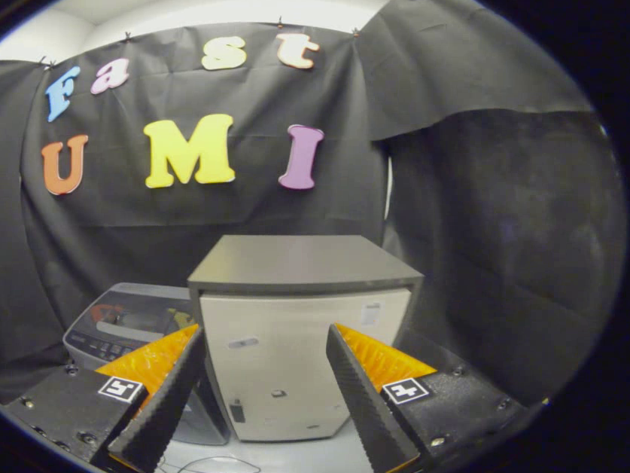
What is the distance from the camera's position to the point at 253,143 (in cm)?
47.7

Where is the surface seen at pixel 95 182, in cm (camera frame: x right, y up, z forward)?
(-52.3, 15.3, 39.0)

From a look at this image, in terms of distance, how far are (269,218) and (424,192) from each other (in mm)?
404

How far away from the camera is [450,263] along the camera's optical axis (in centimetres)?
55.3

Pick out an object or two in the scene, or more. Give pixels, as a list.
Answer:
- nearby cabinet [303, 337]

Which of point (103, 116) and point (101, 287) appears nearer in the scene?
point (103, 116)

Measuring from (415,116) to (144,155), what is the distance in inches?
25.91

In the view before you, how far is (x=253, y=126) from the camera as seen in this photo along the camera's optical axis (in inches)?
18.18

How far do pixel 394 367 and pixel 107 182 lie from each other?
647mm

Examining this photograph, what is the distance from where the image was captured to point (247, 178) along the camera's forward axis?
499mm

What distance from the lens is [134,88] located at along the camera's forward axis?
342 millimetres

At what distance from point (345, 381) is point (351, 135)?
568mm

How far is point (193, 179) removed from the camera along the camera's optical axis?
464 mm

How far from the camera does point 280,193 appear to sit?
1.743 feet

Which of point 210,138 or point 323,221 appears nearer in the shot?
point 210,138

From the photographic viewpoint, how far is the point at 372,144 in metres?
0.557

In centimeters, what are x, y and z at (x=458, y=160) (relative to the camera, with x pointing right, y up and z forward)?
(34.5, 19.5, 46.8)
